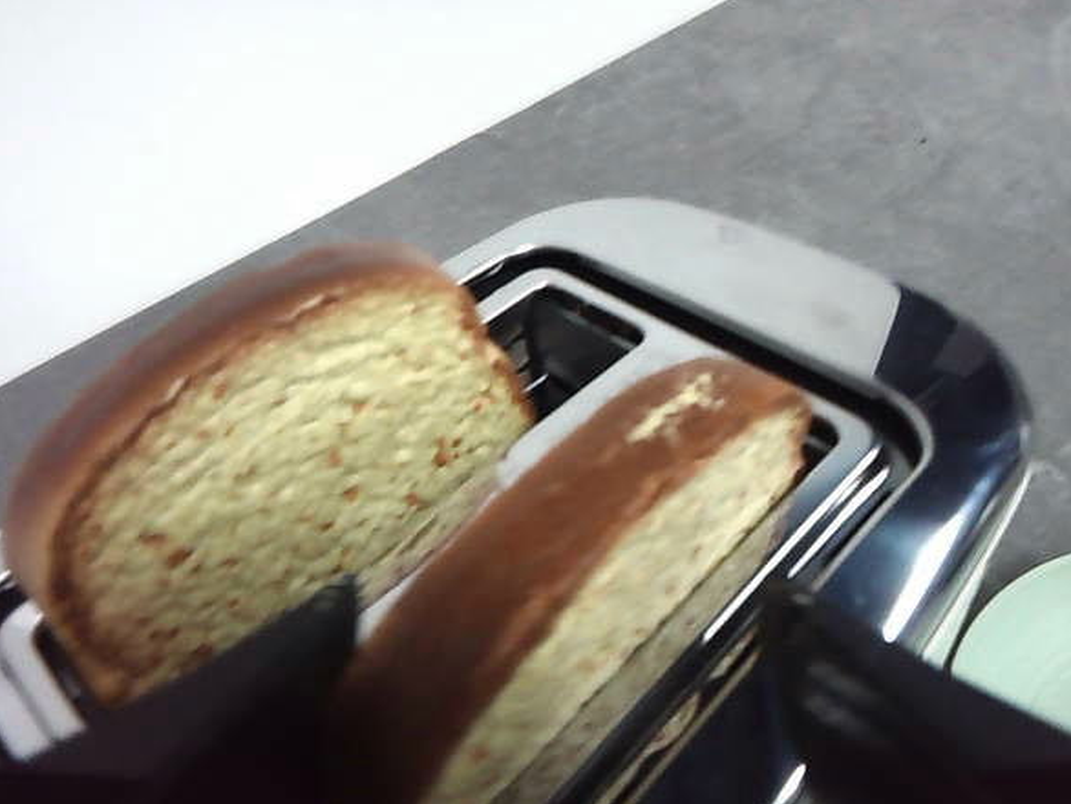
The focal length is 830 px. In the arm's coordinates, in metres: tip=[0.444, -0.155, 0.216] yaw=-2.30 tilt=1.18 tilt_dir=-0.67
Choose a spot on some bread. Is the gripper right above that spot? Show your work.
Bread: pixel (295, 437)
Spot straight below the gripper: (561, 601)
Gap right in the picture ≈ -0.052 m
Gap up in the picture ≈ 0.041 m
Picture right, in the arm's axes = (cos(yaw), sin(yaw)) = (cos(-2.30), sin(-2.30)) = (-0.666, -0.746)
Picture up, in the arm's axes = (-sin(yaw), cos(yaw)) = (0.746, -0.666)
Move = gap right × picture right + gap up × picture up = -0.052 × (-0.666, -0.746) + 0.041 × (0.746, -0.666) = (0.065, 0.011) m
Goal = tip + move = (0.444, -0.155) + (0.065, 0.011) = (0.509, -0.144) m
Distance to move = √(0.065² + 0.011²) = 0.066 m
Lined up (within 0.02 m)? 0.066 ≥ 0.02, so no
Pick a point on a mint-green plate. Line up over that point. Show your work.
Mint-green plate: pixel (1046, 647)
Spot straight below the gripper: (561, 601)
Gap right in the picture ≈ 0.161 m
Gap up in the picture ≈ 0.100 m (measured parallel to the ground, though from here the point appears below the landing spot)
Picture right, in the arm's axes = (cos(yaw), sin(yaw)) = (cos(-2.30), sin(-2.30)) = (-0.666, -0.746)
Picture up, in the arm's axes = (-sin(yaw), cos(yaw)) = (0.746, -0.666)
Move = gap right × picture right + gap up × picture up = 0.161 × (-0.666, -0.746) + 0.100 × (0.746, -0.666) = (-0.033, -0.187) m
Goal = tip + move = (0.444, -0.155) + (-0.033, -0.187) = (0.411, -0.342) m
Distance to move = √((-0.033)² + (-0.187)²) = 0.190 m
Already lined up (within 0.02 m)? 0.190 ≥ 0.02, so no
